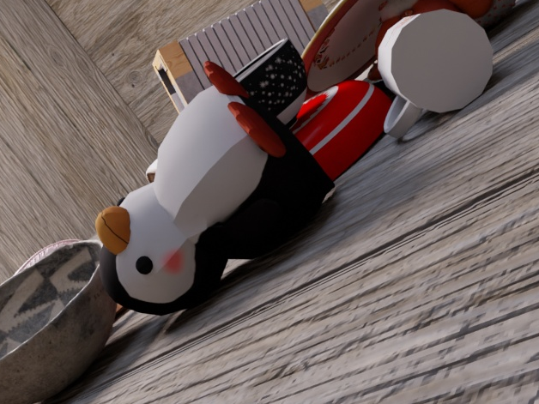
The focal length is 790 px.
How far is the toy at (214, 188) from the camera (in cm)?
61.1
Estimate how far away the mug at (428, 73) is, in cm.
61.7
